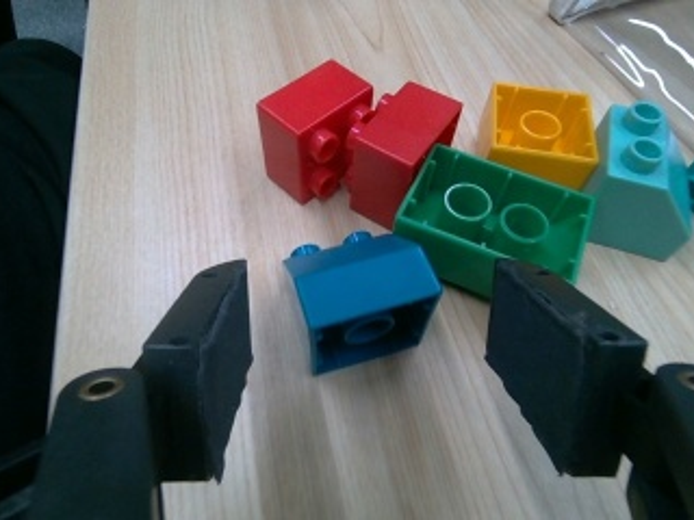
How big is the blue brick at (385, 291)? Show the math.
Physical size ≈ 3.2 cm
Edge pixels: (304, 315), (436, 277)
Apparent size = sqrt((436 - 304)^2 + (315 - 277)^2) = 137 px
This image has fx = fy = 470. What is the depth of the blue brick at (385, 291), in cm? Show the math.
Distance = focal length * physical size / apparent size = 470 * 3.2 / 137 = 11.0 cm
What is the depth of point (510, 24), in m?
0.21
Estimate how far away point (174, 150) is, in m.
0.17
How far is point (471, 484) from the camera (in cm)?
11.5
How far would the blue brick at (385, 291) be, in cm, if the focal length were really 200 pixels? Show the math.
Distance = focal length * physical size / apparent size = 200 * 3.2 / 137 = 4.7 cm
